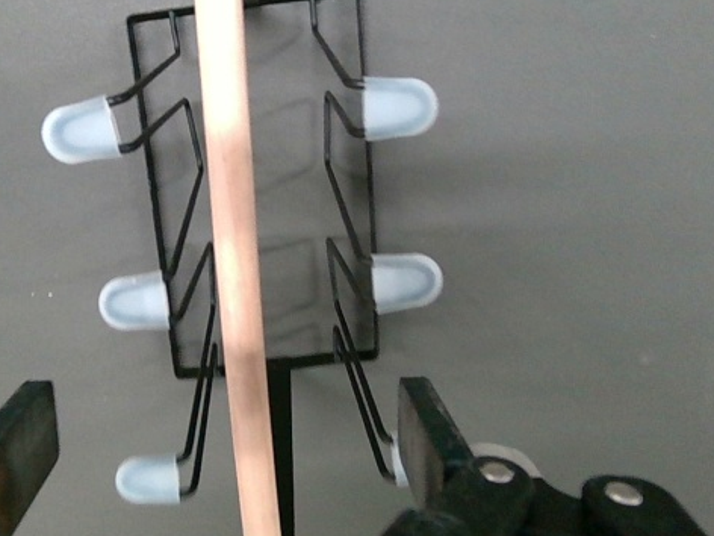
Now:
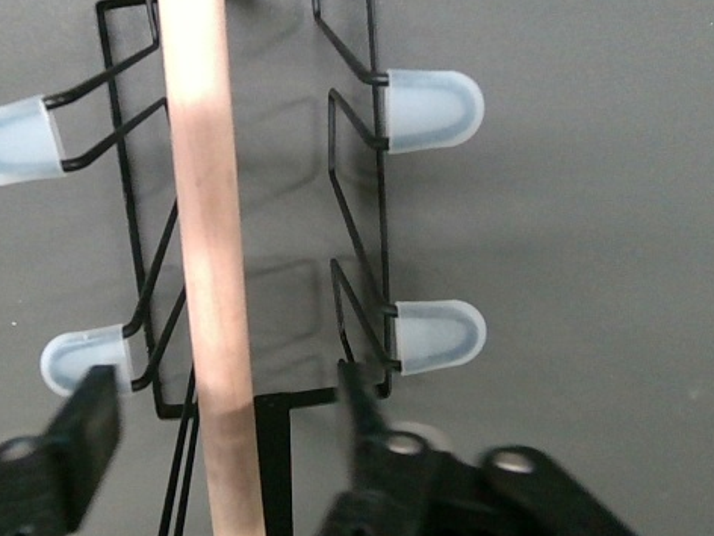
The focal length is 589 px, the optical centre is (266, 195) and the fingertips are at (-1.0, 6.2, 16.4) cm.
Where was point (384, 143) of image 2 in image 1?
[362, 133]
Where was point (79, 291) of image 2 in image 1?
[108, 266]
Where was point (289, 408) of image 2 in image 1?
[290, 369]
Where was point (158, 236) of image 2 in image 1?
[179, 219]
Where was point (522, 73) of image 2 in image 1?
[491, 78]
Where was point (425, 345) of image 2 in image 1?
[394, 290]
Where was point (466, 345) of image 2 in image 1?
[426, 290]
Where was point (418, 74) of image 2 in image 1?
[387, 81]
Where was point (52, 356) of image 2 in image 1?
[107, 296]
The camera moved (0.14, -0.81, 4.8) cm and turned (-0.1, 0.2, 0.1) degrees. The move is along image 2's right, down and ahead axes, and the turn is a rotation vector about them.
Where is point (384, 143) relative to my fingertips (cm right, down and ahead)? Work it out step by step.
In image 1: (362, 133)
Lens distortion: small
Corrected for the turn = (362, 133) rotated by (0.1, -0.2, -0.1) degrees = (360, 132)
Shift in x = 360 - 384 = -24 px
Pixels from centre = 360 - 266 = 94 px
Depth = (focal length * move right - pixels from centre * move ahead) / shift = (589 * 0.14 - 94 * 4.8) / (-24) = (82.46 - 451.2) / (-24) = -368.74 / (-24) = 15.4 cm
Right of the camera = (x - centre x) * depth / focal length = (384 - 266) * 15.4 / 589 = 3.1 cm
Down from the camera = (y - centre y) * depth / focal length = (143 - 195) * 15.4 / 589 = -1.4 cm
From the fingertips = (right, down, depth) - fingertips = (3.1, -1.4, 15.4) - (-1.0, 6.2, 16.4) = (4.1, -7.6, -1.0) cm
Would the fingertips close on that exact spot? no
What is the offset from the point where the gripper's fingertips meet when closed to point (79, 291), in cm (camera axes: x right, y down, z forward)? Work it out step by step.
In image 1: (108, 266)
Lens distortion: small
Corrected for the turn = (108, 266) rotated by (0.1, -0.2, -0.1) degrees = (106, 265)
Shift in x = 106 - 79 = 27 px
Pixels from centre = 106 - 266 = -160 px
Depth = (focal length * move right - pixels from centre * move ahead) / shift = (589 * 0.14 - (-160) * 4.8) / 27 = (82.46 - (-768)) / 27 = 850.46 / 27 = 31.5 cm
Right of the camera = (x - centre x) * depth / focal length = (79 - 266) * 31.5 / 589 = -10.0 cm
Down from the camera = (y - centre y) * depth / focal length = (291 - 195) * 31.5 / 589 = 5.1 cm
From the fingertips = (right, down, depth) - fingertips = (-10.0, 5.1, 31.5) - (-1.0, 6.2, 16.4) = (-9.0, -1.1, 15.1) cm
Would the fingertips close on that exact spot? no
